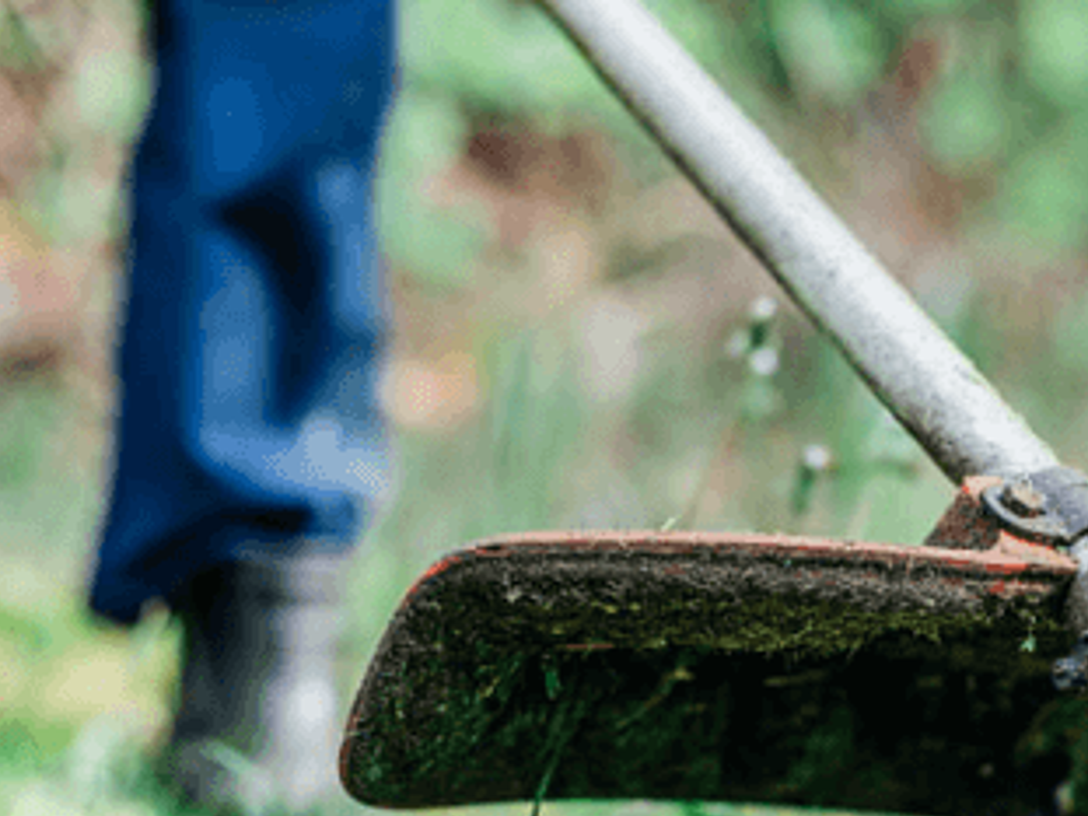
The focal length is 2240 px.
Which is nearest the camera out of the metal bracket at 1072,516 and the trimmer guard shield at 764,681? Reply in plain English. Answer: It's the metal bracket.
